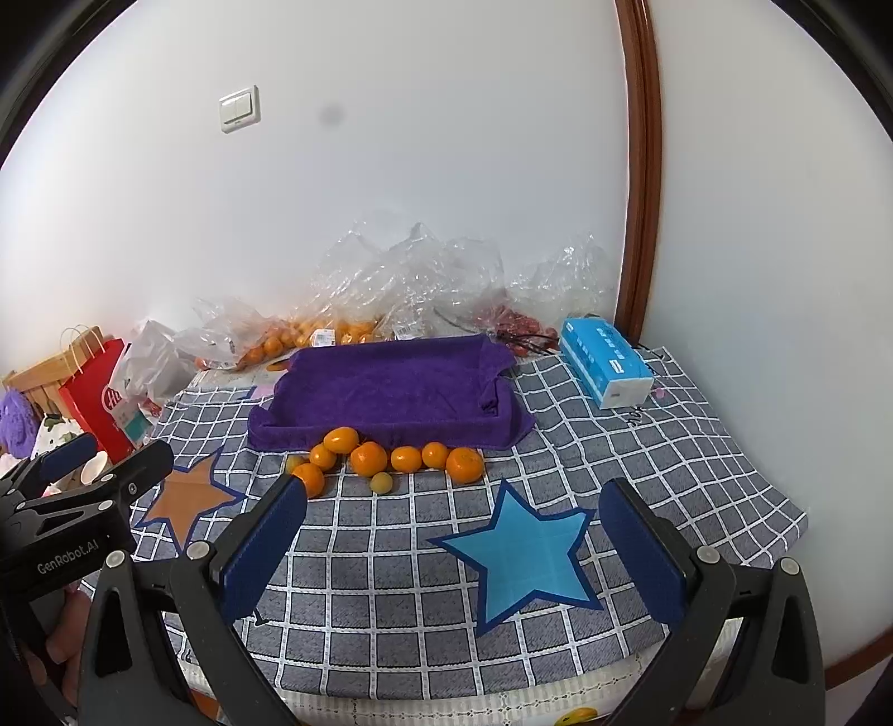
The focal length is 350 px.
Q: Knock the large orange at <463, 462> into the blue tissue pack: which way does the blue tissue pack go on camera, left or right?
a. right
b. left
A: a. right
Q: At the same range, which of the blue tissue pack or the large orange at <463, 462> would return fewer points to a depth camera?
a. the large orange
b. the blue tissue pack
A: a. the large orange
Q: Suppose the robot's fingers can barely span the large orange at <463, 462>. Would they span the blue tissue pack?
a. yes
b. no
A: b. no
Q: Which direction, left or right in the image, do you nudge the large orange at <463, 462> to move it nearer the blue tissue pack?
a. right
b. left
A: a. right
